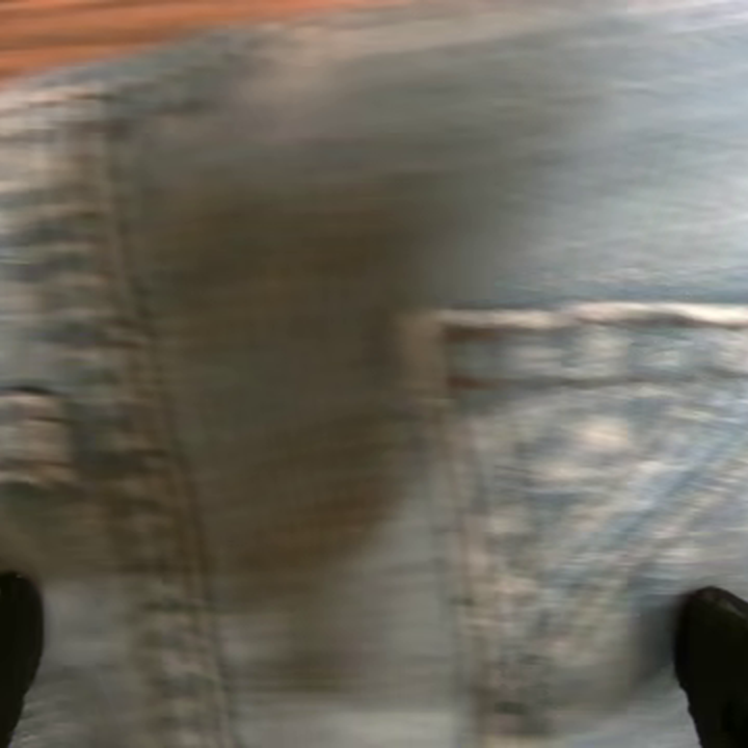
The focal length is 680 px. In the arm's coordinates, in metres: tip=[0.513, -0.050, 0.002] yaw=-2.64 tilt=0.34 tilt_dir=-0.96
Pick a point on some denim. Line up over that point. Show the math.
Denim: at (391, 335)
Where the gripper would land: (360, 587)
Offset right in the image ~ 0.004 m
Offset up in the image ~ 0.039 m
Image right, in the arm's axes = (cos(yaw), sin(yaw)) = (cos(-2.64), sin(-2.64)) = (-0.877, -0.481)
Image up, in the arm's axes = (-sin(yaw), cos(yaw)) = (0.481, -0.877)
Move = offset right * image right + offset up * image up = 0.004 * (-0.877, -0.481) + 0.039 * (0.481, -0.877) = (0.015, -0.036) m
Goal = tip + move = (0.513, -0.050) + (0.015, -0.036) = (0.528, -0.086) m
Distance to move = sqrt(0.015**2 + (-0.036)**2) = 0.039 m
Lined up before moving (within 0.02 m)? 0.039 >= 0.02, so no
